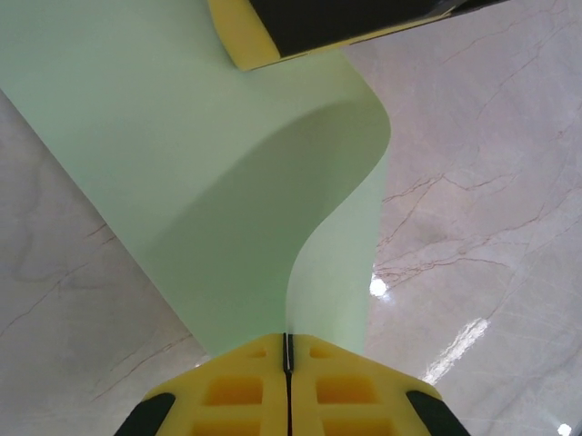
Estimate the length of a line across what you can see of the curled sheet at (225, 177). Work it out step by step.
True size ~ 10.7 cm
Opposite edges: (71, 177), (383, 177)
Apparent size = 383 - 71 = 312 px
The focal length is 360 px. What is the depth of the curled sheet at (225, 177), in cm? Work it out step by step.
Depth = focal length * true size / apparent size = 360 * 10.7 / 312 = 12.3 cm
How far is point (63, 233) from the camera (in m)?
0.101
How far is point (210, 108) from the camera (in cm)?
11.5
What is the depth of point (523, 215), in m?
0.169
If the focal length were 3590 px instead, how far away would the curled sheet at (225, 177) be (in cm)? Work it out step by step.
Depth = focal length * true size / apparent size = 3590 * 10.7 / 312 = 123.1 cm
